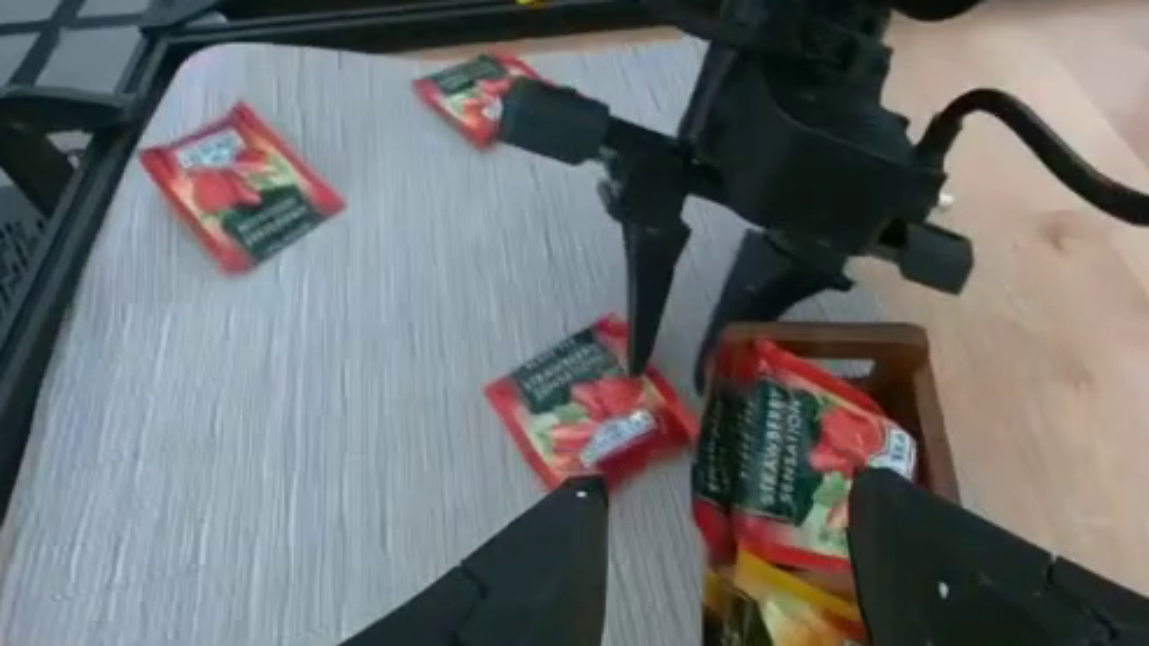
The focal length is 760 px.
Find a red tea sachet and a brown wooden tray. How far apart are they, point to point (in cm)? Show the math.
Red tea sachet: at (250, 197), depth ≈ 38.4 cm
Brown wooden tray: at (891, 346), depth ≈ 23.9 cm
Difference across the image ≈ 29.2 cm
Depth difference = 38.4 - 23.9 = 14.5 cm
Total distance = √(difference across the image² + depth difference²) = √(29.2² + 14.5²) = 32.6 cm
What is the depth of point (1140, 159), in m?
0.399
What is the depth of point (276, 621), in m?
0.262
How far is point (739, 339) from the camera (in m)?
0.237
